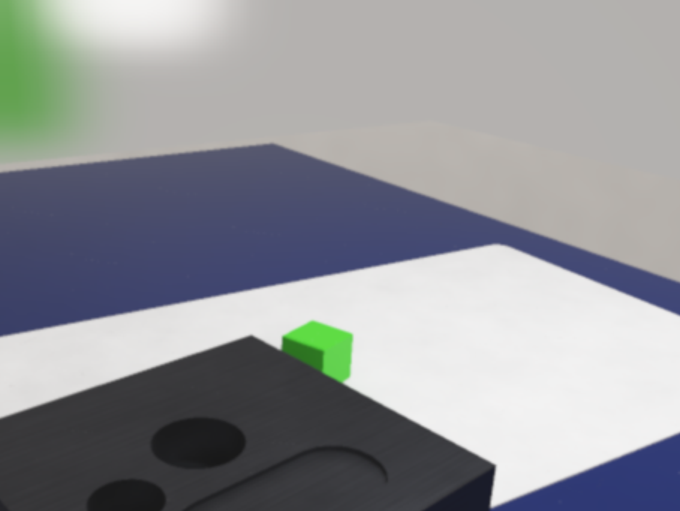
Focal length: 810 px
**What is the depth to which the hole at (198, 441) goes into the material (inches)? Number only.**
1.0

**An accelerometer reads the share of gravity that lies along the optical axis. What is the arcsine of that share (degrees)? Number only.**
19

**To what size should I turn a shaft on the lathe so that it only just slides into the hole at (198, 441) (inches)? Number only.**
2.0

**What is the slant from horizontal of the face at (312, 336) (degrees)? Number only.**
1

